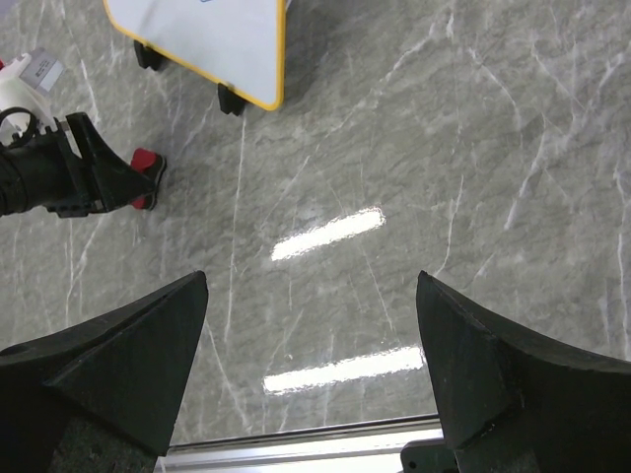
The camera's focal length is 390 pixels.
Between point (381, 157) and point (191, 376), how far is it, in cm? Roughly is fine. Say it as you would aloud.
thirty-three centimetres
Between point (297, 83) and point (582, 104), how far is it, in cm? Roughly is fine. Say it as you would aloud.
twenty-six centimetres
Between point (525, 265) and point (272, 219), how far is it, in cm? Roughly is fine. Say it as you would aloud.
twenty-four centimetres
